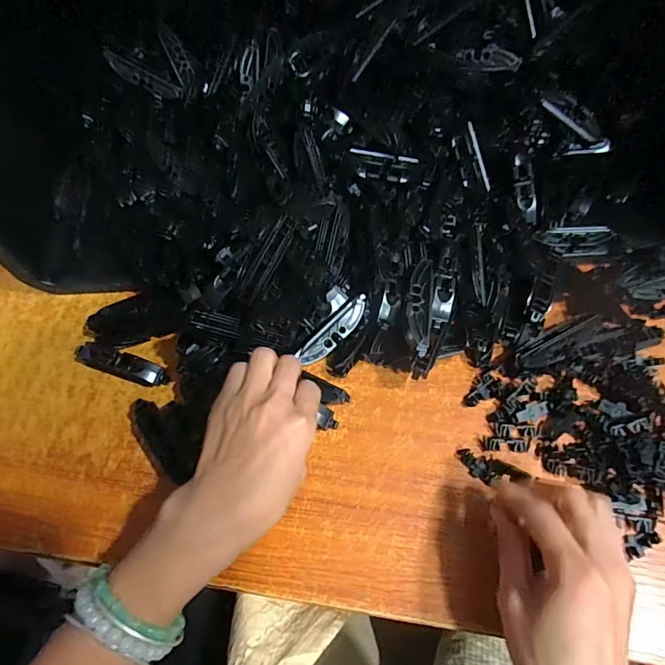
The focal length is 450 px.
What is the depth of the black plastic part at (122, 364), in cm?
37.2
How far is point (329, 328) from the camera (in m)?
0.355
